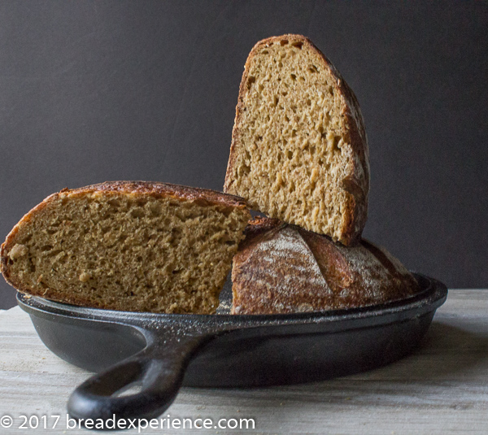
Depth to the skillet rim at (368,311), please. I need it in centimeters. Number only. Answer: 44.9
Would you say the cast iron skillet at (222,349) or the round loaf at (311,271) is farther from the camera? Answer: round loaf
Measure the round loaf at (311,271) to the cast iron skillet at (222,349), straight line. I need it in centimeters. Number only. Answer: 9.4
